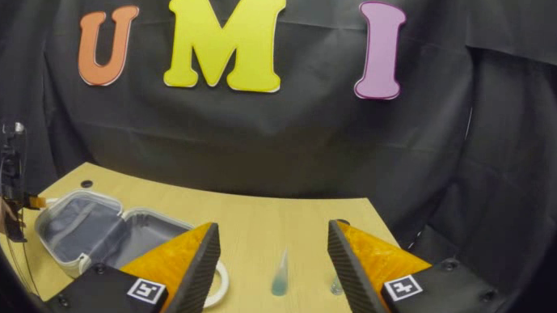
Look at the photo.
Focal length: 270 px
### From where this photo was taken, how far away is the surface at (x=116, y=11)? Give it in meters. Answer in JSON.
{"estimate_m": 0.654}

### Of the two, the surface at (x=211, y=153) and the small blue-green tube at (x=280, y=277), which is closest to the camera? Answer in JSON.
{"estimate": "small blue-green tube at (x=280, y=277)"}

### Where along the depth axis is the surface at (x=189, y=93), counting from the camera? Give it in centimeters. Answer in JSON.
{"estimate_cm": 75.7}

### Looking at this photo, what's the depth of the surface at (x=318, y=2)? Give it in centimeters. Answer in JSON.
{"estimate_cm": 63.7}

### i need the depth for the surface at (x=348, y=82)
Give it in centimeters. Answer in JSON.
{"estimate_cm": 72.4}

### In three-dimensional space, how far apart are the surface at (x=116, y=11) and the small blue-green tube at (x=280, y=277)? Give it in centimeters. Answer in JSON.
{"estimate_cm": 101.3}

